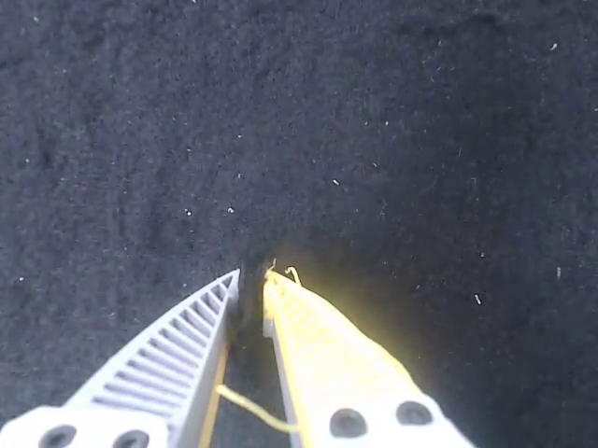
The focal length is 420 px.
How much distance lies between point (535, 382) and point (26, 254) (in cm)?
16.5

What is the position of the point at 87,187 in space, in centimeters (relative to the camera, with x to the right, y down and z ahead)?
(-6.5, -1.0, 13.8)

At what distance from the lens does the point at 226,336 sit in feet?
0.38

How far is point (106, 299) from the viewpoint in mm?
134

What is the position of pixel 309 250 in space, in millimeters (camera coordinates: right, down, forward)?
(7, 10, 136)

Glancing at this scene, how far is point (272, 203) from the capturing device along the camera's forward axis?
13.8cm

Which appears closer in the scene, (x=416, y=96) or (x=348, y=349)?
(x=348, y=349)

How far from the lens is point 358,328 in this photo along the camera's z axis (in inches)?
5.28

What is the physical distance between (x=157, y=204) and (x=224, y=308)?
0.151ft

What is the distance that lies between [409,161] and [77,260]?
112 mm

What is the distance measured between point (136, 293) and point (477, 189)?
115mm

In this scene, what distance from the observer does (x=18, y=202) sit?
13.7 centimetres

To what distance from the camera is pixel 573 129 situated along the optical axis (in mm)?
141

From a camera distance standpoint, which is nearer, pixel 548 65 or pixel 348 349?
pixel 348 349

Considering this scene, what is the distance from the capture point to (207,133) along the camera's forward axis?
0.460ft

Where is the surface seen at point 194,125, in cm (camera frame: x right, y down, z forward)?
(-3.1, -3.1, 14.1)

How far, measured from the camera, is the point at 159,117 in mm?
141

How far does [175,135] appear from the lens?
14.0 cm

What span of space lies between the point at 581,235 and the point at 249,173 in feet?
0.36

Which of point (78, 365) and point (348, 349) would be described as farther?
point (78, 365)
